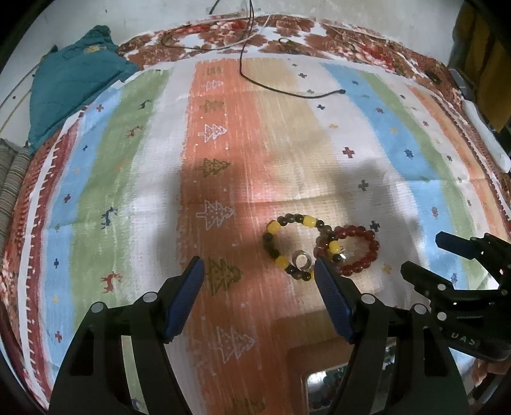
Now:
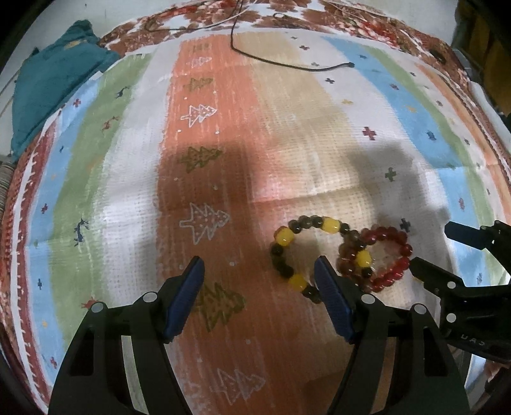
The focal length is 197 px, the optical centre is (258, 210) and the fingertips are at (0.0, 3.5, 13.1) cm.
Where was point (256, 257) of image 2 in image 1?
[252, 241]
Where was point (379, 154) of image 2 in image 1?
[355, 170]
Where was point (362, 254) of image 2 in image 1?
[333, 244]
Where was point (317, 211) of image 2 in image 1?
[299, 211]
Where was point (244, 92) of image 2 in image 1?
[249, 116]
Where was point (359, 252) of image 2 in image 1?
[331, 242]
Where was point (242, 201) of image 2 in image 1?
[244, 201]
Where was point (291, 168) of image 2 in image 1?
[281, 178]
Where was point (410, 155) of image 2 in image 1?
[383, 170]
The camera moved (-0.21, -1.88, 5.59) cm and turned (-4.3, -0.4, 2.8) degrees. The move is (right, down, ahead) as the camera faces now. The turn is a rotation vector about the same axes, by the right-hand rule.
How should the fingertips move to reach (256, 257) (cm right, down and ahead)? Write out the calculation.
Same point in image 1: (252, 241)
Lens distortion: small
Without the rotation = (252, 241) rotated by (4.3, 0.4, -2.8) degrees = (255, 226)
Disparity in y = 226 - 257 = -31 px
Pixels from centre = 226 - 210 = 16 px
Depth = (focal length * move down - pixels from centre * move ahead) / disparity = (197 * (-1.88) - 16 * 5.59) / (-31) = (-370.36 - 89.44) / (-31) = -459.8 / (-31) = 14.8 cm
Right of the camera = (x - centre x) * depth / focal length = (256 - 258) * 14.8 / 197 = -0.2 cm
Down from the camera = (y - centre y) * depth / focal length = (257 - 210) * 14.8 / 197 = 3.5 cm
From the fingertips = (right, down, depth) - fingertips = (-0.2, 3.5, 14.8) - (0.0, 3.5, 13.1) = (-0.2, 0.0, 1.7) cm
Between the fingers? no
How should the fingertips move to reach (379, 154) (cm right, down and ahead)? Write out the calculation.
Same point in image 1: (355, 170)
Lens distortion: too large to triangulate
Estimated depth ≈ 18.1 cm
Right of the camera ≈ 13.3 cm
Down from the camera ≈ -6.2 cm
From the fingertips = (right, down, depth) - fingertips = (13.3, -6.2, 18.1) - (0.0, 3.5, 13.1) = (13.3, -9.7, 5.0) cm
Between the fingers? no
